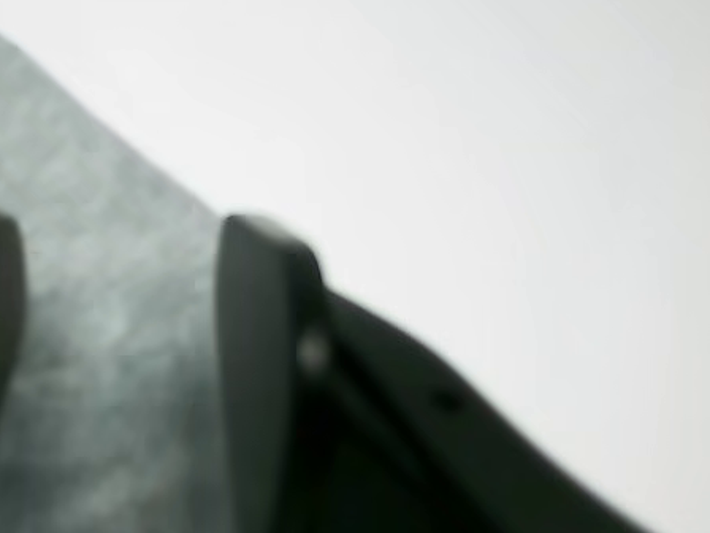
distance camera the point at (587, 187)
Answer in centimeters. 17.8cm.
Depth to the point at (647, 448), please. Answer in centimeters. 16.4cm.
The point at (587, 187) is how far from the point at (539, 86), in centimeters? 2.1cm.
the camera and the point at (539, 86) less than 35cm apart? Yes.
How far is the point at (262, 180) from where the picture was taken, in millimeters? 160mm.
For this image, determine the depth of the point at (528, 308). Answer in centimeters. 16.6cm.
